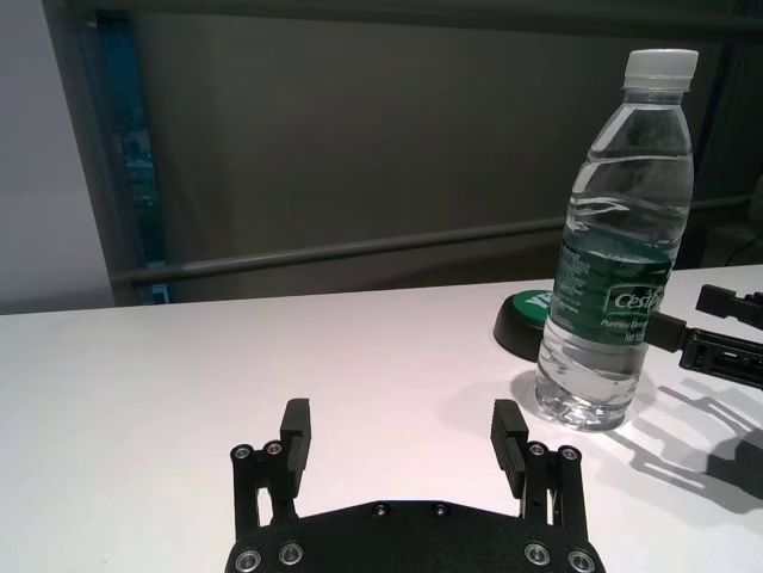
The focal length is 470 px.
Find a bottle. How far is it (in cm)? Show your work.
Location: (614, 251)
Opposite edges: (573, 429), (668, 49)
Span in the image = sqrt((668 - 573)^2 + (429 - 49)^2) = 392 px
True span ≈ 23.4 cm
Depth = focal length * true span / span in the image = 470 * 23.4 / 392 = 28.1 cm
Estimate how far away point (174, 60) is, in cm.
73.9
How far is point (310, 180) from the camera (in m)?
0.883
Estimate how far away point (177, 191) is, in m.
0.819
